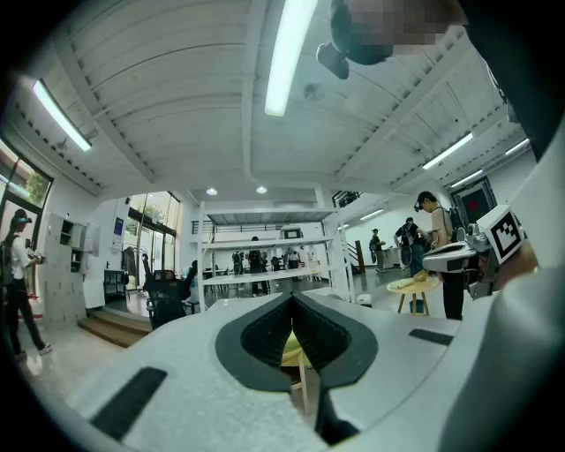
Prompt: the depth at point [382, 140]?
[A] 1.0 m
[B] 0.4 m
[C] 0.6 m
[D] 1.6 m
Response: D

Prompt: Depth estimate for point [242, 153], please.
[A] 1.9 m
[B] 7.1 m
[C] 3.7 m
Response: A

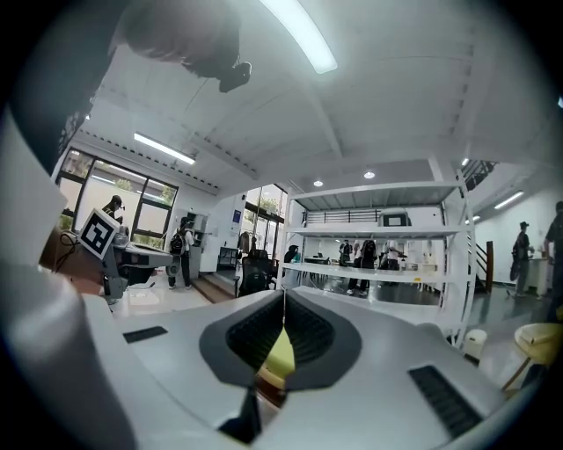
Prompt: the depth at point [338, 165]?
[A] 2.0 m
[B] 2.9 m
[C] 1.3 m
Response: A

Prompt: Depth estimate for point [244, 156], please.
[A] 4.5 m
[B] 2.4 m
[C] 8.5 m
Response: B

